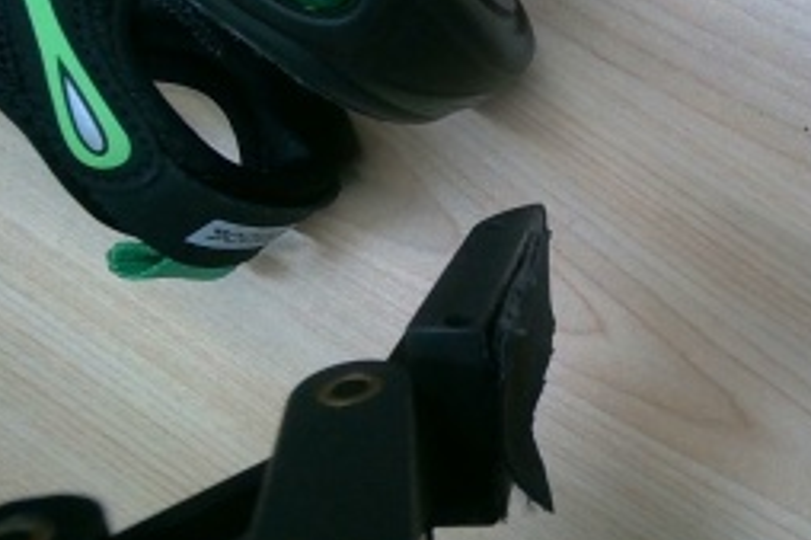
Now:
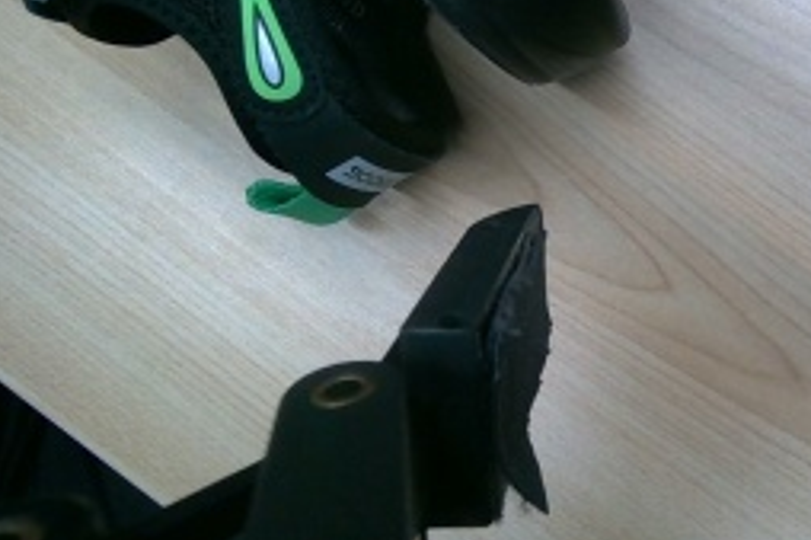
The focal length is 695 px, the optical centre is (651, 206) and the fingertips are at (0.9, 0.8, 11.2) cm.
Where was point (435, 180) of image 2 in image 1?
[339, 219]
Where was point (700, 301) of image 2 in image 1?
[638, 344]
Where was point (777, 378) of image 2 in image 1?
[725, 425]
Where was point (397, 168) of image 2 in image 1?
[271, 224]
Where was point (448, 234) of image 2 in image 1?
[358, 278]
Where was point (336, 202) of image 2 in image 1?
[209, 264]
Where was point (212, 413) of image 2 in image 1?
[122, 483]
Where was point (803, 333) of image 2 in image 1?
[752, 375]
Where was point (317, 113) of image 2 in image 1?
[156, 179]
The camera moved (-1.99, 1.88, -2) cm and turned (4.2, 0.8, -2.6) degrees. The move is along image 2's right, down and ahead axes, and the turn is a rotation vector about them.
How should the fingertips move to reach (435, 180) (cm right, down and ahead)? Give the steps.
In image 1: (339, 219)
Lens distortion: small
Without the rotation = (339, 219) rotated by (-4.2, -0.8, 2.6) degrees = (325, 256)
Shift in x = 325 − 435 = -110 px
Pixels from centre = 325 − 651 = -326 px
Depth = (focal length × move right − pixels from centre × move ahead) / shift = (695 × (-1.99) − (-326) × (-2)) / (-110) = (-1383.05 − 652) / (-110) = -2035.05 / (-110) = 18.5 cm
Right of the camera = (x − centre x) × depth / focal length = (435 − 651) × 18.5 / 695 = -5.7 cm
Down from the camera = (y − centre y) × depth / focal length = (180 − 206) × 18.5 / 695 = -0.7 cm
From the fingertips = (right, down, depth) − fingertips = (-5.7, -0.7, 18.5) − (0.9, 0.8, 11.2) = (-6.6, -1.5, 7.3) cm
Would the fingertips close on that exact spot? no
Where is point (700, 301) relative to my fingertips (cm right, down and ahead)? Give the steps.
In image 1: (638, 344)
Lens distortion: small
Without the rotation = (638, 344) rotated by (-4.2, -0.8, 2.6) degrees = (620, 397)
Shift in y = 397 − 301 = 96 px
Pixels from centre = 397 − 206 = 191 px
Depth = (focal length × move down − pixels from centre × move ahead) / shift = (695 × 1.88 − 191 × (-2)) / 96 = (1306.6 − (-382)) / 96 = 1688.6 / 96 = 17.6 cm
Right of the camera = (x − centre x) × depth / focal length = (700 − 651) × 17.6 / 695 = 1.2 cm
Down from the camera = (y − centre y) × depth / focal length = (301 − 206) × 17.6 / 695 = 2.4 cm
From the fingertips = (right, down, depth) − fingertips = (1.2, 2.4, 17.6) − (0.9, 0.8, 11.2) = (0.3, 1.6, 6.4) cm
Would the fingertips close on that exact spot? no
